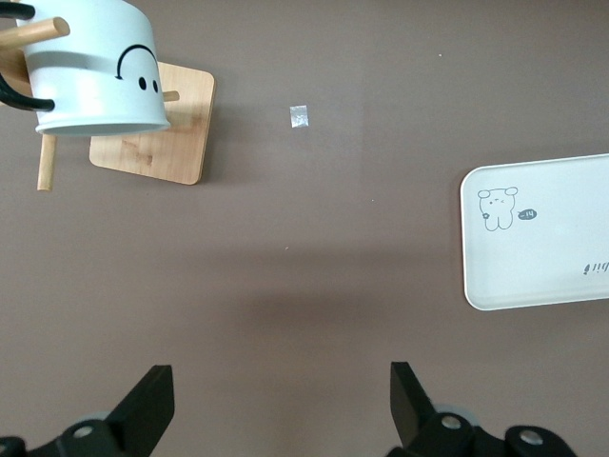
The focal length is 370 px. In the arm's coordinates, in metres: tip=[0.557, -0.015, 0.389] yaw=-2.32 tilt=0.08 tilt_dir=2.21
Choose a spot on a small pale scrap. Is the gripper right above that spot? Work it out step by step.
Small pale scrap: pixel (299, 113)
Where the gripper would land: (304, 230)
Gap right in the picture ≈ -0.004 m
Gap up in the picture ≈ 0.169 m
Picture right, in the arm's axes = (cos(yaw), sin(yaw)) = (cos(-2.32), sin(-2.32)) = (-0.681, -0.732)
Picture up, in the arm's axes = (-sin(yaw), cos(yaw)) = (0.732, -0.681)
Move = gap right * picture right + gap up * picture up = -0.004 * (-0.681, -0.732) + 0.169 * (0.732, -0.681) = (0.126, -0.112) m
Target = tip + move = (0.557, -0.015) + (0.126, -0.112) = (0.683, -0.127) m
Distance to move = sqrt(0.126^2 + (-0.112)^2) = 0.169 m
Lined up (within 0.02 m)? 0.169 >= 0.02, so no
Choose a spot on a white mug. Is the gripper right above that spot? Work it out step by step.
White mug: pixel (93, 76)
Where the gripper would land: (304, 230)
Gap right in the picture ≈ -0.132 m
Gap up in the picture ≈ 0.154 m
Picture right, in the arm's axes = (cos(yaw), sin(yaw)) = (cos(-2.32), sin(-2.32)) = (-0.681, -0.732)
Picture up, in the arm's axes = (-sin(yaw), cos(yaw)) = (0.732, -0.681)
Move = gap right * picture right + gap up * picture up = -0.132 * (-0.681, -0.732) + 0.154 * (0.732, -0.681) = (0.203, -0.008) m
Target = tip + move = (0.557, -0.015) + (0.203, -0.008) = (0.760, -0.023) m
Distance to move = sqrt(0.203^2 + (-0.008)^2) = 0.203 m
Lined up (within 0.02 m)? 0.203 >= 0.02, so no
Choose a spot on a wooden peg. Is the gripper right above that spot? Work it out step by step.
Wooden peg: pixel (49, 140)
Where the gripper would land: (304, 230)
Gap right in the picture ≈ -0.200 m
Gap up in the picture ≈ 0.118 m
Picture right, in the arm's axes = (cos(yaw), sin(yaw)) = (cos(-2.32), sin(-2.32)) = (-0.681, -0.732)
Picture up, in the arm's axes = (-sin(yaw), cos(yaw)) = (0.732, -0.681)
Move = gap right * picture right + gap up * picture up = -0.200 * (-0.681, -0.732) + 0.118 * (0.732, -0.681) = (0.223, 0.066) m
Target = tip + move = (0.557, -0.015) + (0.223, 0.066) = (0.780, 0.051) m
Distance to move = sqrt(0.223^2 + 0.066^2) = 0.233 m
Lined up (within 0.02 m)? 0.233 >= 0.02, so no
